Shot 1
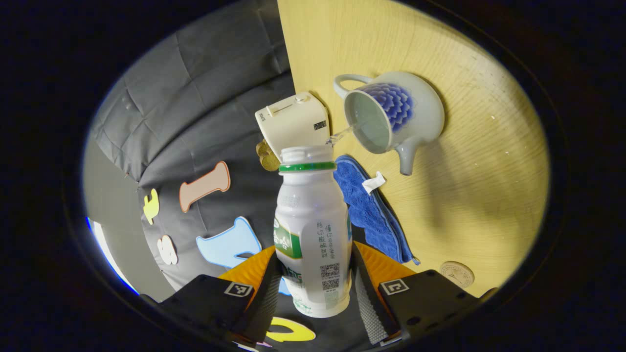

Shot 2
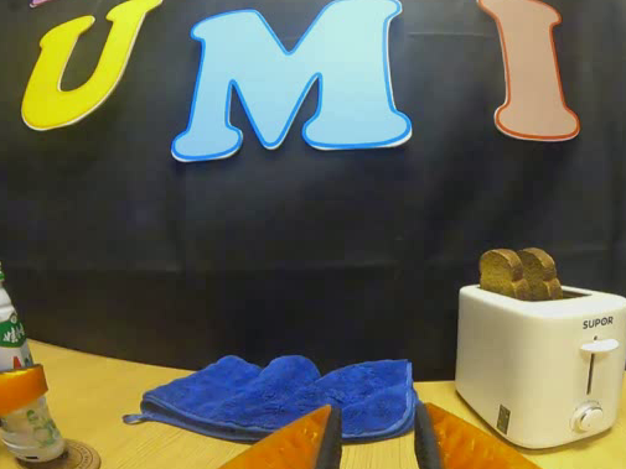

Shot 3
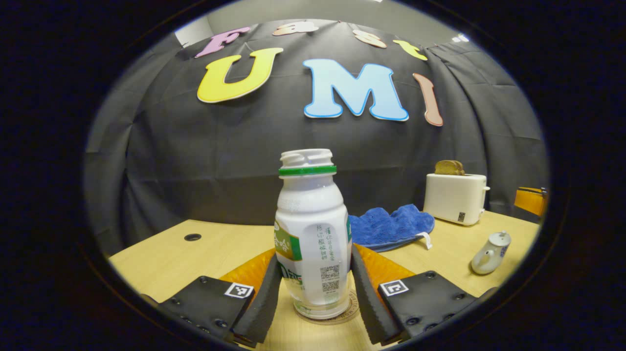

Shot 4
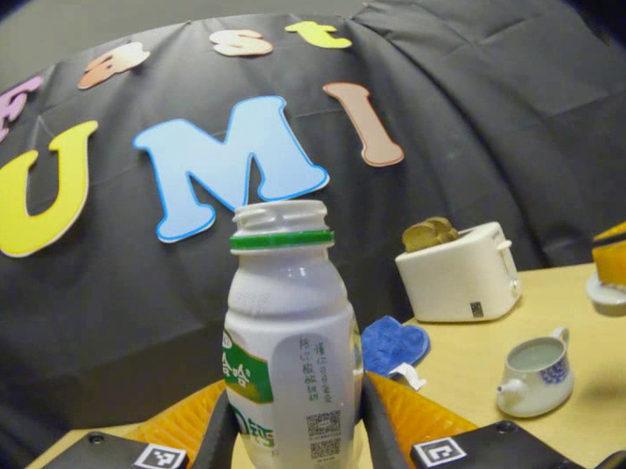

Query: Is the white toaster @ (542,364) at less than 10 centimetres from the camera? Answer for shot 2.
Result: no
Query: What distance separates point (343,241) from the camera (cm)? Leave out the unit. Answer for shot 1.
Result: 9.1
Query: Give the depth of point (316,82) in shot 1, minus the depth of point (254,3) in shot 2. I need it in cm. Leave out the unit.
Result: -30.5
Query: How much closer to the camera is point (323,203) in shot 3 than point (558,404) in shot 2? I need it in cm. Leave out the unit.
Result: 18.0
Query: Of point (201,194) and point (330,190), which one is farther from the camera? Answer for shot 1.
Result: point (201,194)
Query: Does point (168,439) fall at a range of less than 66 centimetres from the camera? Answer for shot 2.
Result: yes
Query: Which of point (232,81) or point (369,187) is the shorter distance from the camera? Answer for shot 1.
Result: point (369,187)
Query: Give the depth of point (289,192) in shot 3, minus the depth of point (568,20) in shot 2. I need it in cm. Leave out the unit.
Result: -41.2
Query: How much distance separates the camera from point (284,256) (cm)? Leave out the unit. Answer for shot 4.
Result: 9.0
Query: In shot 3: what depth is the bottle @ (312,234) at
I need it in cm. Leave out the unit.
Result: 8.6
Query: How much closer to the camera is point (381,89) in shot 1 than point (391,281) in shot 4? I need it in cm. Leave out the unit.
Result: 54.4
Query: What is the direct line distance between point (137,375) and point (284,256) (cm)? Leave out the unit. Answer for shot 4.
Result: 55.0
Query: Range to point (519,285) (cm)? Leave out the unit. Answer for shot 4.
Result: 39.5
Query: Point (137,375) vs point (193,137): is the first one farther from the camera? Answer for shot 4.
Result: no
